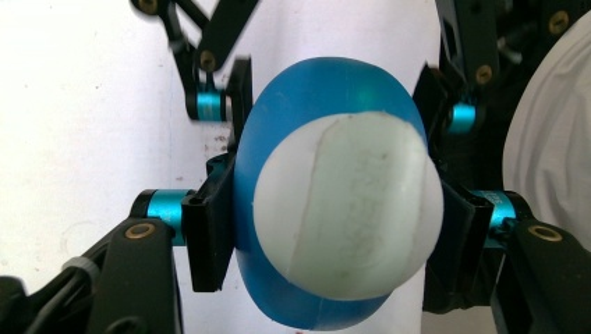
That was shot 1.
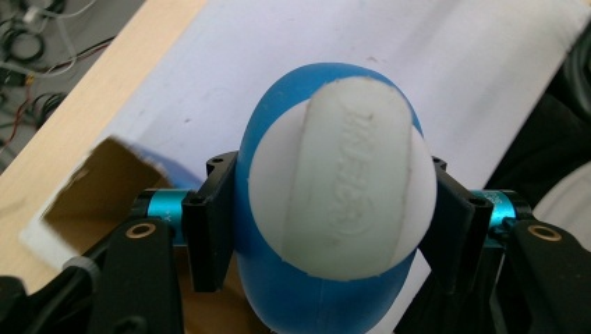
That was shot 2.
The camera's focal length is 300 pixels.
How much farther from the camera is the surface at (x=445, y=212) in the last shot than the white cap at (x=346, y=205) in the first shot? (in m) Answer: 0.024
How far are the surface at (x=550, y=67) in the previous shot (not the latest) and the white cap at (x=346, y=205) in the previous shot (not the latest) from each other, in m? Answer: 0.399
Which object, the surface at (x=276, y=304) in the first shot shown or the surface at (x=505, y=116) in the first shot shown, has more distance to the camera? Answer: surface at (x=505, y=116) in the first shot shown
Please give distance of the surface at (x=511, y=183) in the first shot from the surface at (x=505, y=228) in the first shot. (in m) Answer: 0.318
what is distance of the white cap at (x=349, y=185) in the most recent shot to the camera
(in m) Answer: 0.064
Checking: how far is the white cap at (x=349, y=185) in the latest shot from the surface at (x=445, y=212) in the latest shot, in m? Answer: 0.039
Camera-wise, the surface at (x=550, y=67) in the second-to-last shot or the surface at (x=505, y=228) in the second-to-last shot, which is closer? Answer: surface at (x=505, y=228) in the second-to-last shot
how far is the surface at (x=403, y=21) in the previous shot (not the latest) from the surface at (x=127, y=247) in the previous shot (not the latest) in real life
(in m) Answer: 0.376
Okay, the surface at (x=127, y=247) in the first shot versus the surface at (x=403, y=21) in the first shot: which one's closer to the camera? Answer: surface at (x=127, y=247) in the first shot
